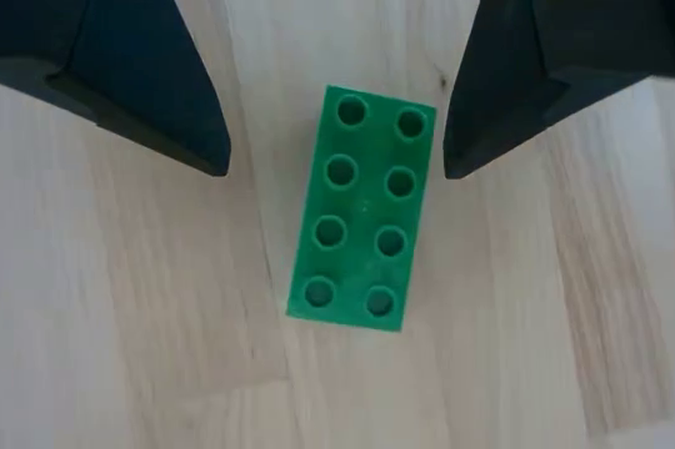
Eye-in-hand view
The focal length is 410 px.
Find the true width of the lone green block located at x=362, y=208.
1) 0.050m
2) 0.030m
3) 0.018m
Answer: 2
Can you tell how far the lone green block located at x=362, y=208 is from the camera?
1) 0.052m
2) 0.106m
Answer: 2
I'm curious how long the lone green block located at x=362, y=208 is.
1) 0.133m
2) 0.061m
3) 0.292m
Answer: 2
